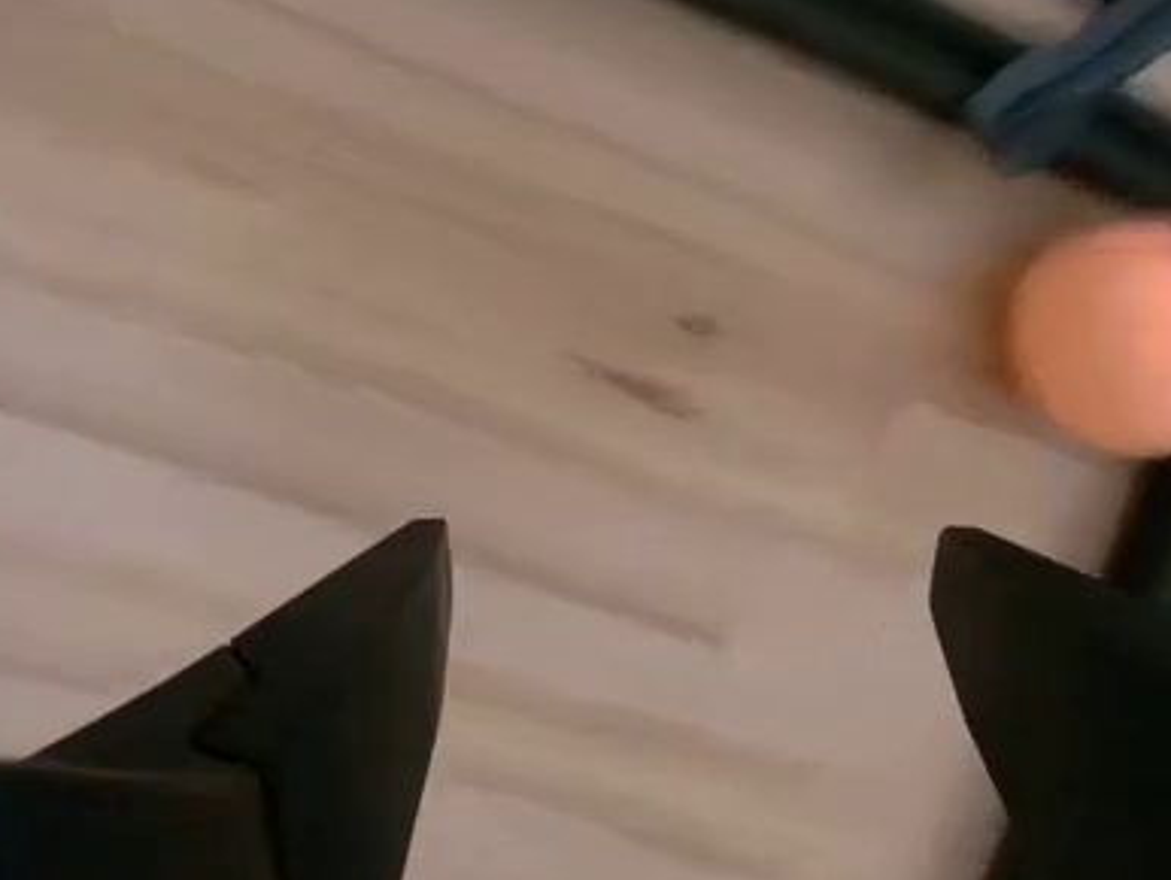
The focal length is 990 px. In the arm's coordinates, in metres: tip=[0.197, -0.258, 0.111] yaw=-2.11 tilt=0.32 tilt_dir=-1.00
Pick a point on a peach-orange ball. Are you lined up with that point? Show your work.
Peach-orange ball: at (1145, 301)
Where the gripper would land: (553, 442)
Gap right in the image ≈ 0.120 m
Gap up in the image ≈ 0.032 m
Image right, in the arm's axes = (cos(yaw), sin(yaw)) = (cos(-2.11), sin(-2.11)) = (-0.513, -0.858)
Image up, in the arm's axes = (-sin(yaw), cos(yaw)) = (0.858, -0.513)
Move = gap right * image right + gap up * image up = 0.120 * (-0.513, -0.858) + 0.032 * (0.858, -0.513) = (-0.034, -0.119) m
New position = tip + move = (0.197, -0.258) + (-0.034, -0.119) = (0.163, -0.377) m
Distance to move = sqrt((-0.034)^2 + (-0.119)^2) = 0.124 m
Lined up (within 0.02 m)? 0.124 >= 0.02, so no
